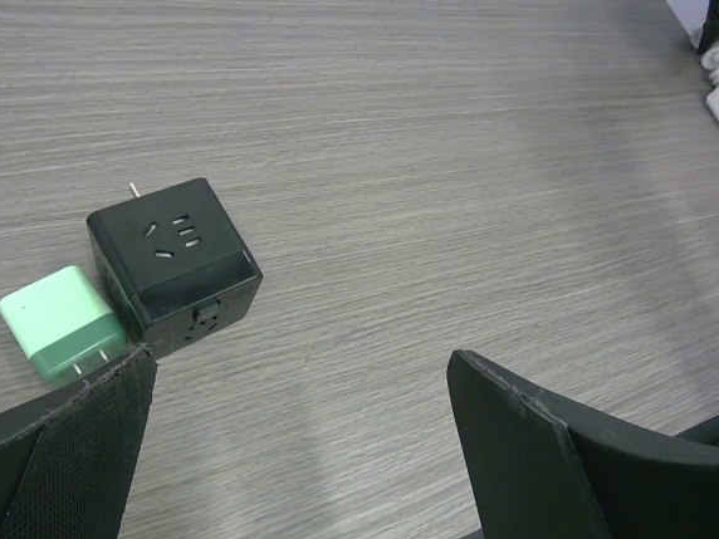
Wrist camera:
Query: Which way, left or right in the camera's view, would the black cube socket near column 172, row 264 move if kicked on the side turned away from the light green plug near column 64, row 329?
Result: left
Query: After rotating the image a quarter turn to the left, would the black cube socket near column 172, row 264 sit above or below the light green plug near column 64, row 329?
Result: above
